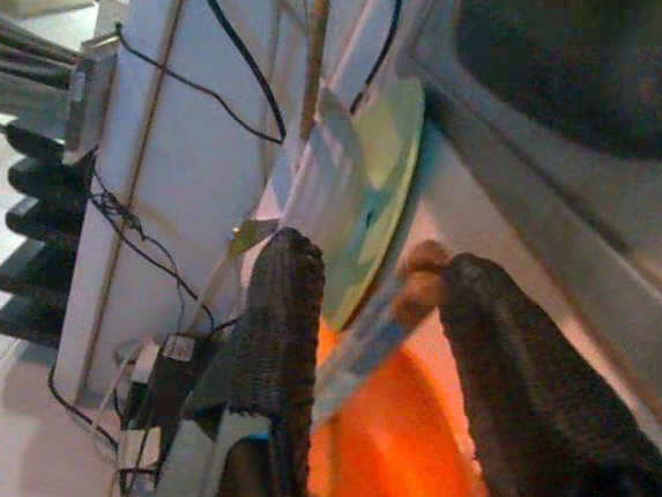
> Of the two, the spot at 132,394 and the spot at 173,31, which one is farther back?
A. the spot at 173,31 B. the spot at 132,394
B.
> Compare the spot at 32,288 with the spot at 163,126: which one is closer to the camera?
A. the spot at 32,288 B. the spot at 163,126
B.
> Tell me the distance from the viewpoint to the spot at 265,202.
A. 16 in B. 32 in
A.
> Depth estimate for the spot at 252,205, please.
A. 11 in B. 21 in
B.
> What's the camera depth reading for the spot at 134,305?
A. 24 in B. 16 in
A.
> Let me check the distance from the spot at 132,394 to the spot at 252,205.
A. 21 in B. 11 in
B.
